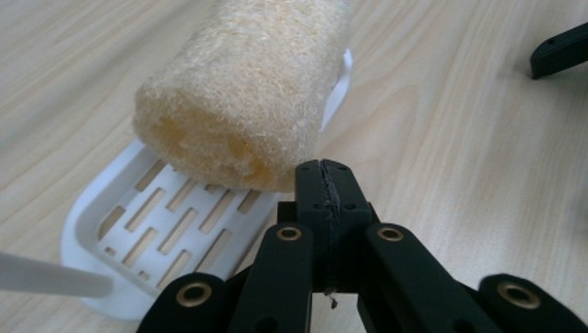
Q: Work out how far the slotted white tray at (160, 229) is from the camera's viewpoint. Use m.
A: Maybe 0.129 m.
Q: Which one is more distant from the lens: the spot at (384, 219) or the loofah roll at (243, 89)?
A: The spot at (384, 219), it's more distant.
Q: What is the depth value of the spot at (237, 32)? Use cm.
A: The camera is 10.6 cm from the spot at (237, 32).
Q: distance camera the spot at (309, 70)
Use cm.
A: That's 11.1 cm.
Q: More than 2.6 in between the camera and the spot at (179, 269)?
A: Yes.
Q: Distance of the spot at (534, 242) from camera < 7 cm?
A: No.
